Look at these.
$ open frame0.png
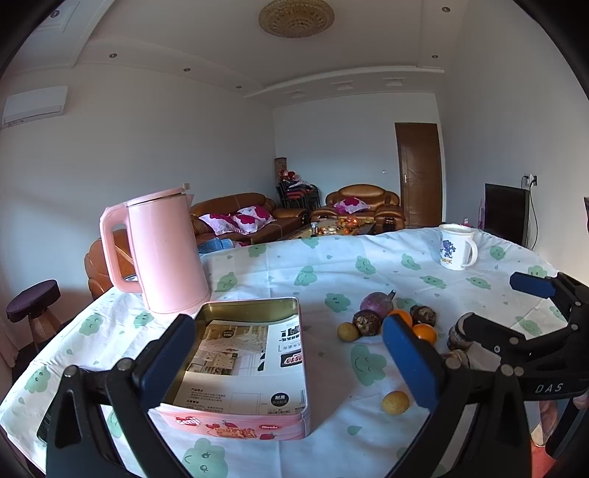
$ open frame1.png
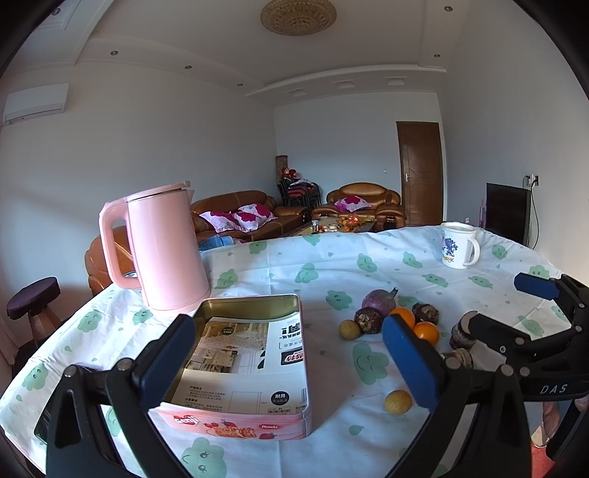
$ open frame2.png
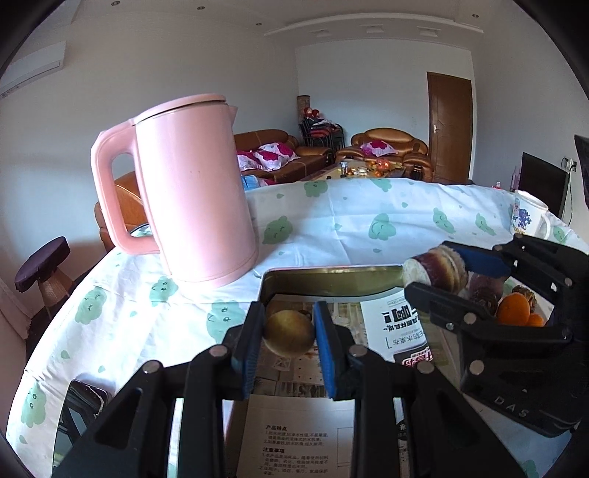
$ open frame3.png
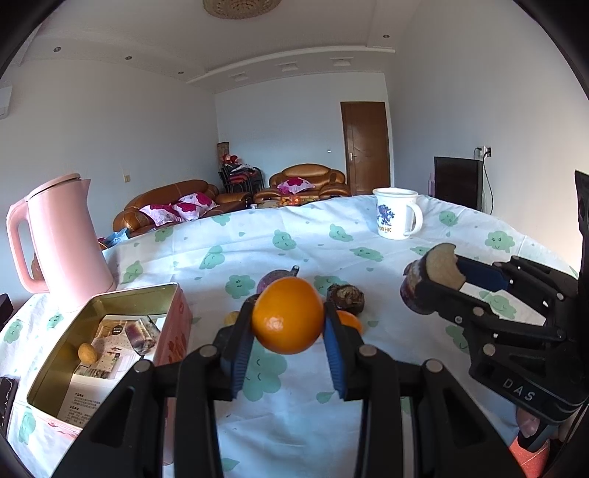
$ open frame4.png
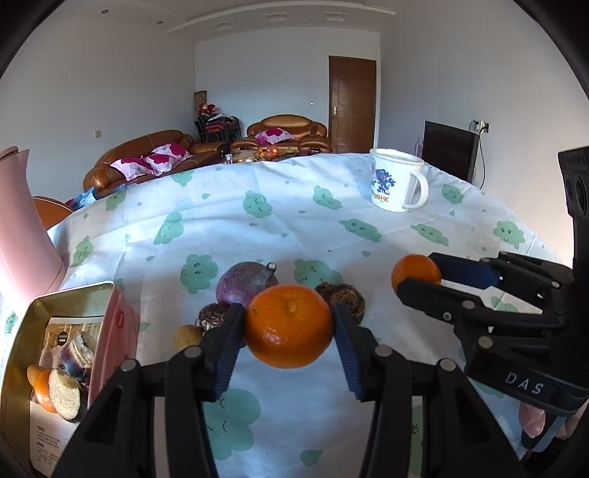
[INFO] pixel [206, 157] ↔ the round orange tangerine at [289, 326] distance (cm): 310
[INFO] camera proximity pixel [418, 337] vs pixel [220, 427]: pixel [220, 427]
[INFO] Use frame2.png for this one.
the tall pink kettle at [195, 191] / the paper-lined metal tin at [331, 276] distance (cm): 17
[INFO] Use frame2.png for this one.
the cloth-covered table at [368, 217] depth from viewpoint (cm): 37
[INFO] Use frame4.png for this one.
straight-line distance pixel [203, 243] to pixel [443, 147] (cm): 185
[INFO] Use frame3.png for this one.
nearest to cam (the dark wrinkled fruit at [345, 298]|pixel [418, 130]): dark wrinkled fruit at [345, 298]
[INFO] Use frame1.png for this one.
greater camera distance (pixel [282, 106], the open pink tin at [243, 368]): pixel [282, 106]
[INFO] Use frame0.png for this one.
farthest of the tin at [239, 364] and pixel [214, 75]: pixel [214, 75]
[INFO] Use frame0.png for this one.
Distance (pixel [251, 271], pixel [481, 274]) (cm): 55
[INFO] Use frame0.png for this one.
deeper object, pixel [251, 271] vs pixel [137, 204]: pixel [251, 271]
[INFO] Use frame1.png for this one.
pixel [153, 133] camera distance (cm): 212
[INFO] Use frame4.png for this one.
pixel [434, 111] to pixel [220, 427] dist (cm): 295
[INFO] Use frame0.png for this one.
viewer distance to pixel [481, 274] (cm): 38
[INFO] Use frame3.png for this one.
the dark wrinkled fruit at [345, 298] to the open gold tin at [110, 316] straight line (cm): 32
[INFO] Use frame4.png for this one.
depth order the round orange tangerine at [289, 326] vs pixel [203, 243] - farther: pixel [203, 243]
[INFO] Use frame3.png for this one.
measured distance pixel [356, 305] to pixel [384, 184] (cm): 445
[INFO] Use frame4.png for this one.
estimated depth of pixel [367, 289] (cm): 21
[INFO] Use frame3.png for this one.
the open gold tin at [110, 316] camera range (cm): 24
